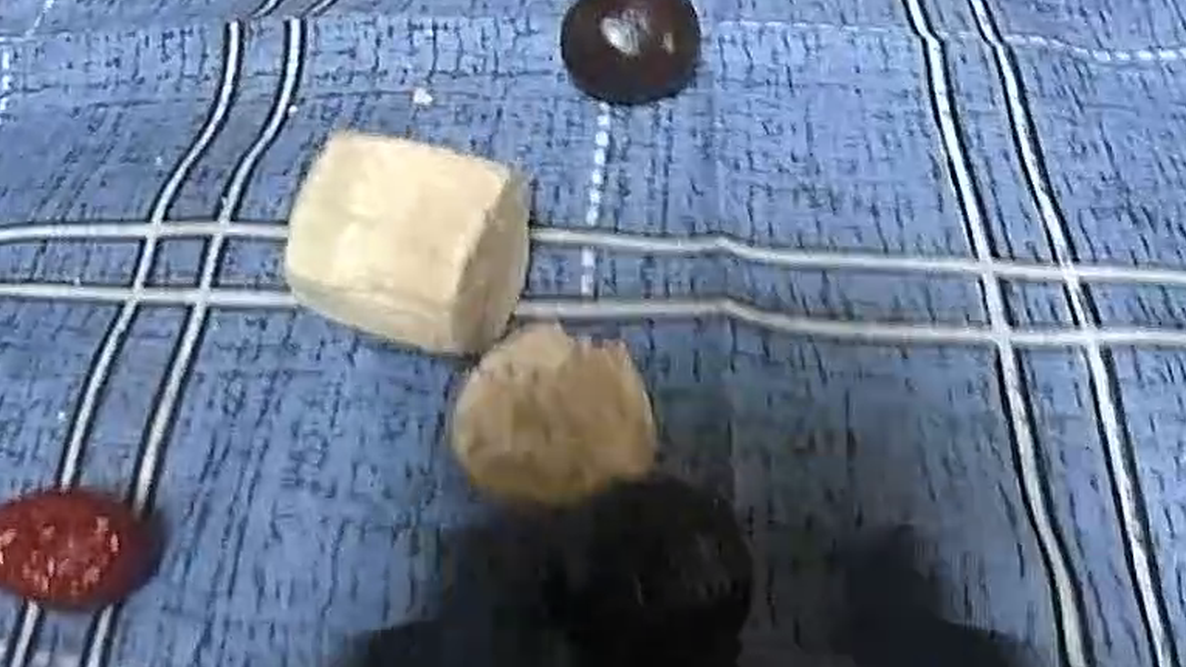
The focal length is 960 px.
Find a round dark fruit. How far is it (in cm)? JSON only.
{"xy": [630, 41], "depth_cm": 16.4}
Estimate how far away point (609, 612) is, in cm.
10.1
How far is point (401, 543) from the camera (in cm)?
12.0
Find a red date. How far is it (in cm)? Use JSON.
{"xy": [65, 548], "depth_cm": 10.6}
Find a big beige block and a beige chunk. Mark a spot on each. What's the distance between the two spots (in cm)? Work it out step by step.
Big beige block: at (406, 242), depth ~ 12.2 cm
Beige chunk: at (553, 435), depth ~ 11.6 cm
Difference in the image plane ~ 3.2 cm
Depth difference = 12.2 - 11.6 = 0.6 cm
Straight-line distance = sqrt(difference in the image plane**2 + depth difference**2) = sqrt(3.2**2 + 0.6**2) = 3.3 cm
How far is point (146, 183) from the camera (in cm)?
16.1
